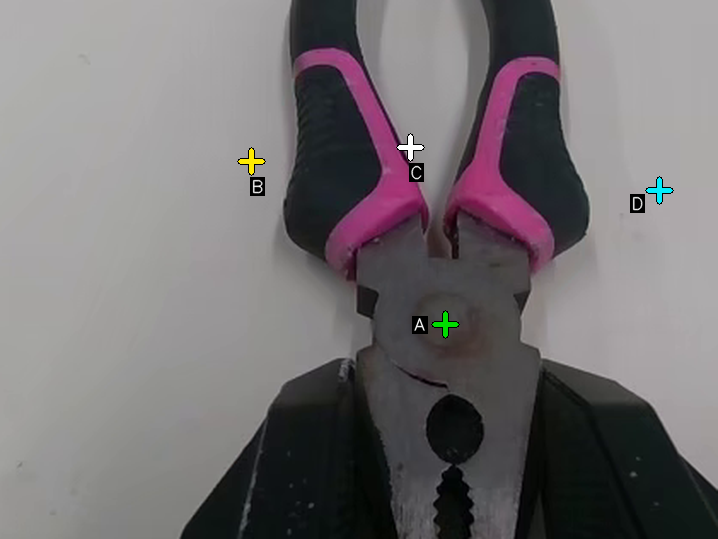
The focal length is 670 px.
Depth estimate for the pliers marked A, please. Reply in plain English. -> About 90 mm from the camera.
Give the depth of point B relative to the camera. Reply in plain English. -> 131 mm or so.
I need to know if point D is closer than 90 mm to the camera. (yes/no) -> no
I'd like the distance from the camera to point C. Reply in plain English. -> Point C sits about 133 mm away.
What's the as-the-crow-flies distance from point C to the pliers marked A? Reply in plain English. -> That's roughly 53 mm.
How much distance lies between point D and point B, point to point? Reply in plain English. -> Around 79 mm.
